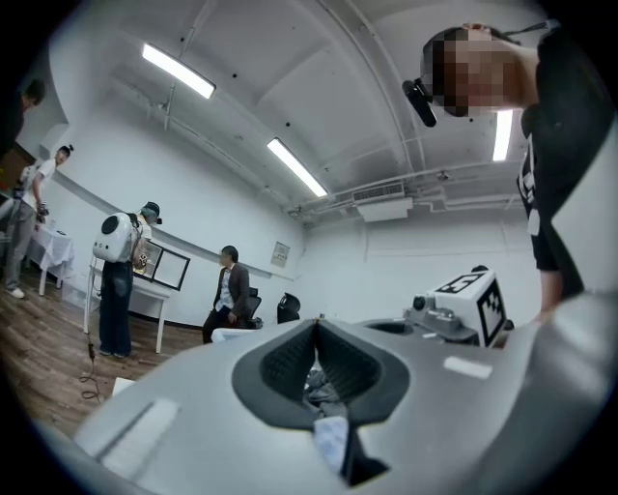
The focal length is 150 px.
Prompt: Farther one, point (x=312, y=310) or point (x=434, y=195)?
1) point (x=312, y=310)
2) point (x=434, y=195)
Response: 1

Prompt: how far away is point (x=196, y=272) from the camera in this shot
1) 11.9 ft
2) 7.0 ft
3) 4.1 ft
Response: 2

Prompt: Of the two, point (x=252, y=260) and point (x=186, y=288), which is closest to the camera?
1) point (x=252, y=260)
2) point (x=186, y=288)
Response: 2

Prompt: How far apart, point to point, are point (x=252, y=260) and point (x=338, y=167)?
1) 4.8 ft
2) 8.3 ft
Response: 2

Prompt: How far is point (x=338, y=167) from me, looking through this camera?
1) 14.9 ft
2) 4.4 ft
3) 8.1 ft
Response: 3

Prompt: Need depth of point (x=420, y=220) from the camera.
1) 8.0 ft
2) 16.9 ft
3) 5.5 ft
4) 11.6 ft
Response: 1

